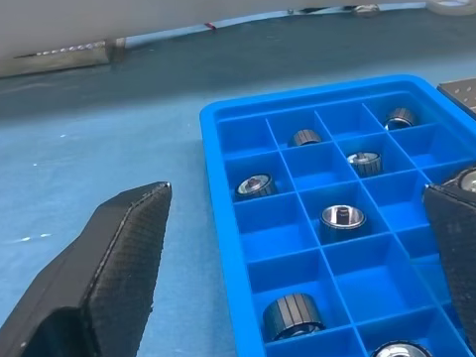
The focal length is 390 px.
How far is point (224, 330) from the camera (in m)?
0.256
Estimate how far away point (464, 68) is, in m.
0.534
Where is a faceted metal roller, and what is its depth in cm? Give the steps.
Location: (402, 118)
Endpoints: (385, 121), (415, 115)
Span in pixels = √((415 − 385)² + (121 − 115)²) = 31 px
Real span ≈ 3.1 cm
Depth = focal length × real span ÷ span in pixels = 390 × 3.1 ÷ 31 = 39.0 cm
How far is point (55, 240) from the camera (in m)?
0.332
